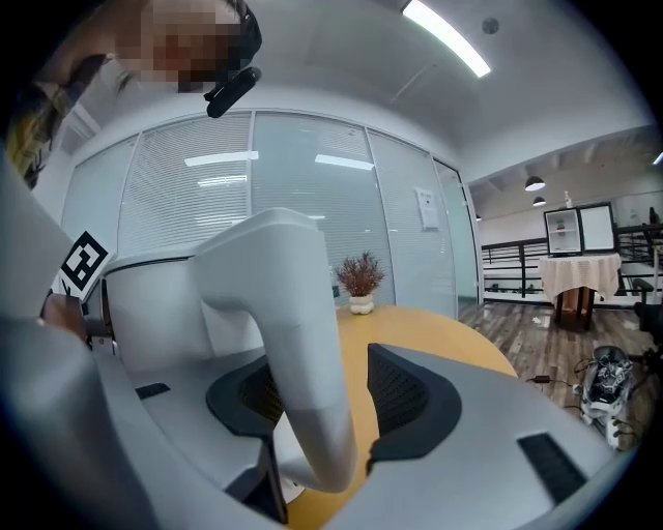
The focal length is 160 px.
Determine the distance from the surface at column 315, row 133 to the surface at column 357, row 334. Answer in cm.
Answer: 152.1 centimetres
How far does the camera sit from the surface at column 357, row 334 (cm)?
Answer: 47.6 centimetres
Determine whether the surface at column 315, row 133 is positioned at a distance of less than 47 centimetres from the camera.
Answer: Nope
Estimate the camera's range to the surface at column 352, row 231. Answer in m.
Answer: 1.177 metres
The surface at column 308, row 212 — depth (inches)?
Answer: 41.6 inches
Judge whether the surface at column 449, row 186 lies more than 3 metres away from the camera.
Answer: Nope
